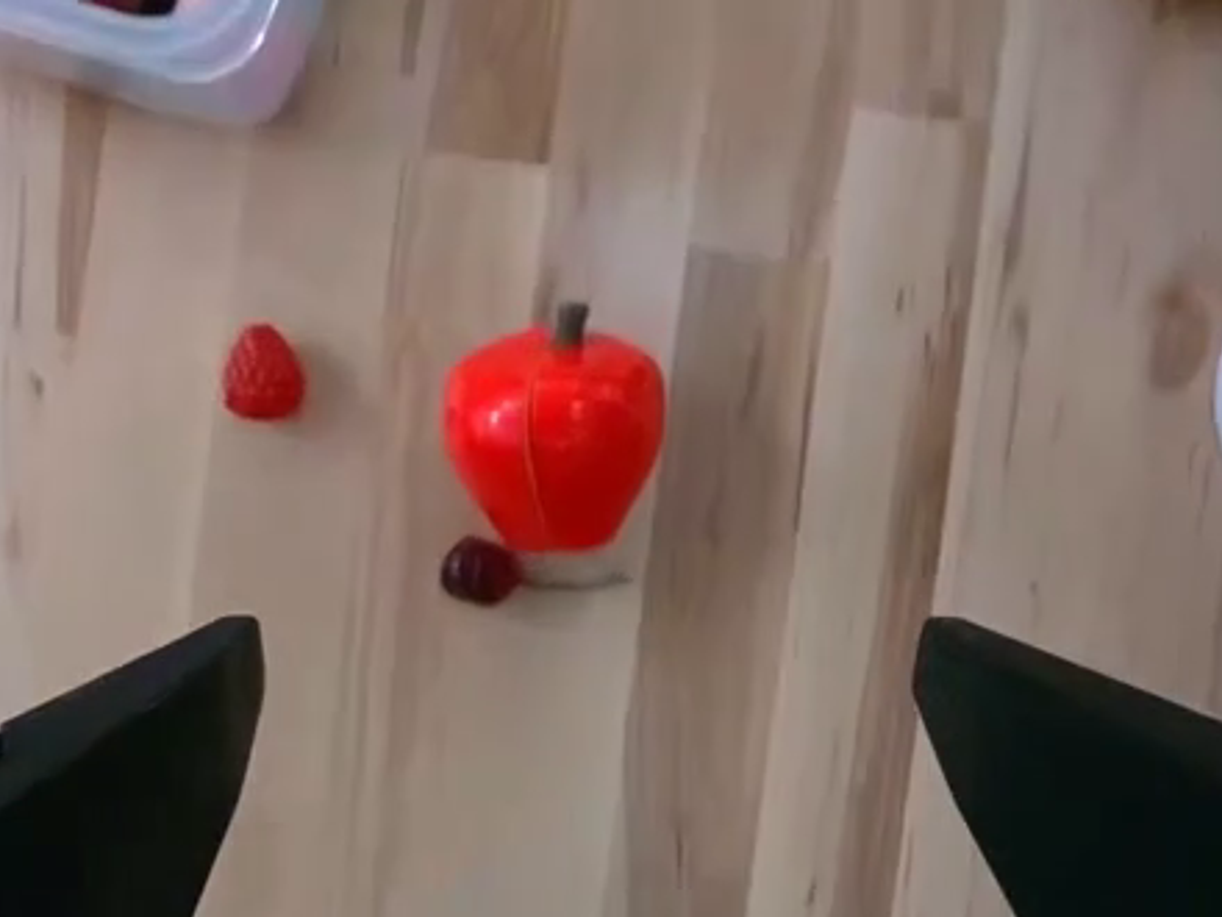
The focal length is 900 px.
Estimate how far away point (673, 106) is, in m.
0.269
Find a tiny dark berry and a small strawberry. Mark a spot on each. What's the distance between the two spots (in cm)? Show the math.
Tiny dark berry: pixel (481, 573), depth ≈ 25.5 cm
Small strawberry: pixel (265, 370), depth ≈ 25.1 cm
Difference in the image plane ≈ 8.3 cm
Depth difference = 25.5 - 25.1 = 0.4 cm
Straight-line distance = √(difference in the image plane² + depth difference²) = √(8.3² + 0.4²) = 8.3 cm
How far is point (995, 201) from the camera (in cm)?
27.1
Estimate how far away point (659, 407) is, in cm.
23.5
